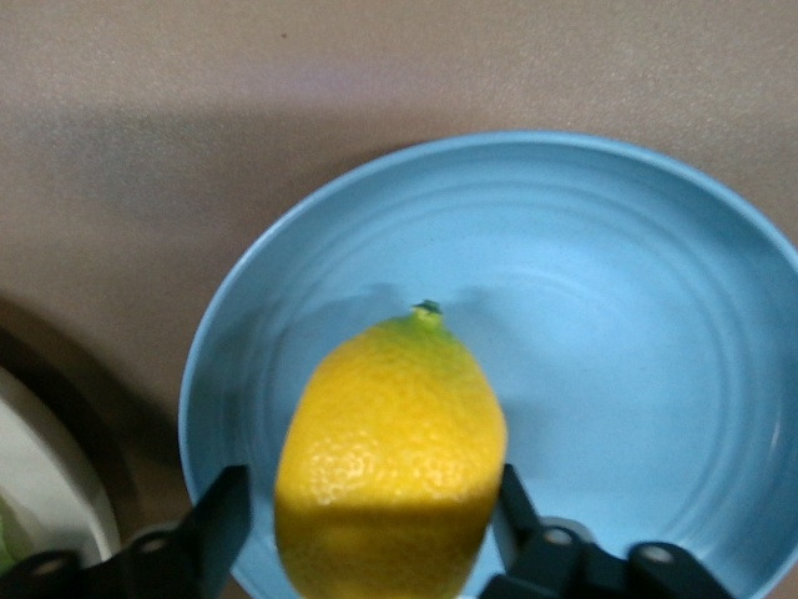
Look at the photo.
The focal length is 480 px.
What's the sideways correction so the jaws line up with the blue plate at (624, 373)?
7.9 centimetres right, roughly.
Depth to the blue plate at (624, 373), please.
Around 14.8 centimetres.
